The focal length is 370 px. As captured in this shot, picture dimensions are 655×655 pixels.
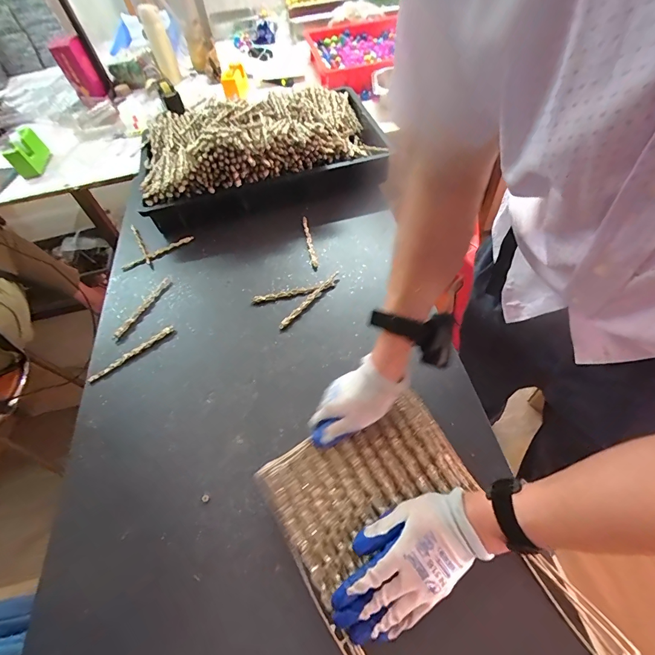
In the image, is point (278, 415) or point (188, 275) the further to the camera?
point (188, 275)

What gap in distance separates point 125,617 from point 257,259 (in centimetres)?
59.0

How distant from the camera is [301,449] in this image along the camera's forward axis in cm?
46.9

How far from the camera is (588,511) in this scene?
281mm

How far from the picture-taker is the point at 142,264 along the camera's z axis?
2.533ft

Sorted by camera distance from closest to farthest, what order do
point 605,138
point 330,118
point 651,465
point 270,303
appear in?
point 605,138
point 651,465
point 270,303
point 330,118

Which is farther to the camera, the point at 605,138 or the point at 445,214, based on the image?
the point at 445,214

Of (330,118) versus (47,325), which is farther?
(47,325)

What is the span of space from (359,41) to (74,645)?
160.9 centimetres

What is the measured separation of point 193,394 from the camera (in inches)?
23.43

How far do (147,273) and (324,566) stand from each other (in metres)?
0.628

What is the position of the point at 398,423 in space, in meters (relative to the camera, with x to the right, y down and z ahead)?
(0.093, 0.125, 0.490)

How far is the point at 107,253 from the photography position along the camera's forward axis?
6.124ft

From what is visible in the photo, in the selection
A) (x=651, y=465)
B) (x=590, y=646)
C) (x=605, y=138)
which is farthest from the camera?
(x=590, y=646)

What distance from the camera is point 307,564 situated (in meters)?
0.409

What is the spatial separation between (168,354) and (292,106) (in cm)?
66.7

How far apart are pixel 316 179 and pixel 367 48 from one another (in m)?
0.750

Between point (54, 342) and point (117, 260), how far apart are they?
94.5cm

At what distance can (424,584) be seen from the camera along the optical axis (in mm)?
366

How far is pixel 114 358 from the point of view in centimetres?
63.1

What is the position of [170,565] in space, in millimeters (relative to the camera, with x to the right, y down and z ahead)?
(-192, 291, 457)

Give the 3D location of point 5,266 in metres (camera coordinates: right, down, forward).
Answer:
(-0.950, -0.181, 1.104)

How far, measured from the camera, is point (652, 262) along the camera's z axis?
0.232m
